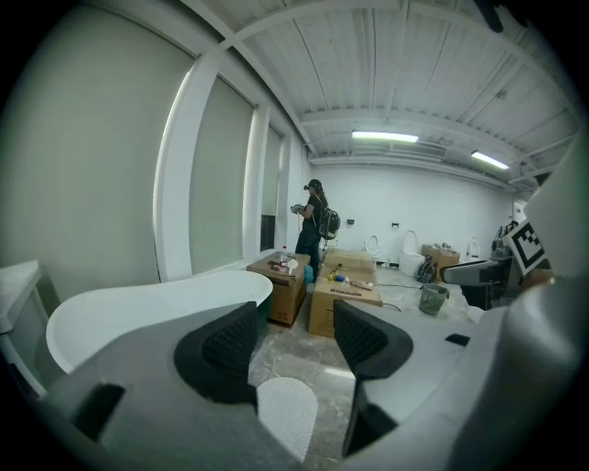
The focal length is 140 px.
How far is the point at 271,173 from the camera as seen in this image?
218.5cm

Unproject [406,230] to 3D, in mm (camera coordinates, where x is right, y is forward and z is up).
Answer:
(2789, 2934, 116)

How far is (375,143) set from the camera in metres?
2.633

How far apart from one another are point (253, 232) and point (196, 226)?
68.8 cm

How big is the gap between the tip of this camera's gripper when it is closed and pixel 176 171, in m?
1.161

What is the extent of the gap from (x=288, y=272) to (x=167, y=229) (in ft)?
3.214

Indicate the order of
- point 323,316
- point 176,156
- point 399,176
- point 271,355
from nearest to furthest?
point 176,156
point 271,355
point 323,316
point 399,176

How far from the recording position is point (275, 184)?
2.373 meters

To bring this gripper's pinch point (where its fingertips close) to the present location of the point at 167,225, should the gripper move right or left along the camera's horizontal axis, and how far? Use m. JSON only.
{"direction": "left", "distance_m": 0.872}

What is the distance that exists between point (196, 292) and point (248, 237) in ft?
3.055

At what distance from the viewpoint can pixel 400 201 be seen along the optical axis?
9.621ft

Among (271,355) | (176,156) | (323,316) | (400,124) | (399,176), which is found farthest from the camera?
(399,176)

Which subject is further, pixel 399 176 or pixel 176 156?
pixel 399 176

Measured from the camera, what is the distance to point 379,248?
2936 mm

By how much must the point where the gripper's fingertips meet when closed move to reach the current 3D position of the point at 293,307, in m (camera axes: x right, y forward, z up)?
(-0.025, 1.023, -0.585)

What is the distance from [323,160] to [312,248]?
100.91 inches

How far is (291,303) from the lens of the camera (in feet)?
3.657

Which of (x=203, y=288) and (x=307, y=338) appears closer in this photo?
(x=203, y=288)

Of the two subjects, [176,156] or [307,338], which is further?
[307,338]

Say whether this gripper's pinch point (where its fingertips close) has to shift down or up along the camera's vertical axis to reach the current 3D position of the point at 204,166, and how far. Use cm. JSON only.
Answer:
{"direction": "up", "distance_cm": 69.6}

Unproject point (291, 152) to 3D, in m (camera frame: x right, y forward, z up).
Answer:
(-0.070, 2.346, 1.539)

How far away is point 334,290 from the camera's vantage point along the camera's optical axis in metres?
1.078

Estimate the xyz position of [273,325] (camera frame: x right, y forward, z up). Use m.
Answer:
(-0.204, 1.191, -0.871)

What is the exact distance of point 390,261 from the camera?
10.201ft

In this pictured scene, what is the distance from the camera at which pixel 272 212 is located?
241.2 cm

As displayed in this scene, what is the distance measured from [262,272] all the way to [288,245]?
1.437m

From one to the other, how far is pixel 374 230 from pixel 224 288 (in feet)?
11.305
